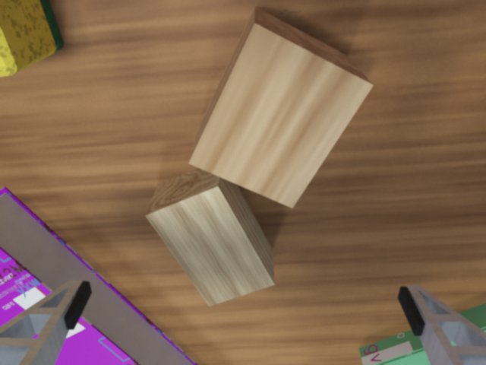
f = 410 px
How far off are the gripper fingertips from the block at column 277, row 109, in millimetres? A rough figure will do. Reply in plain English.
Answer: 60 millimeters.
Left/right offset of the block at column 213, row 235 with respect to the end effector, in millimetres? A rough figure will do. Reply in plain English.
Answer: I'd say 13 millimeters left.
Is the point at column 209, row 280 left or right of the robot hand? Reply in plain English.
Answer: Looks like left.
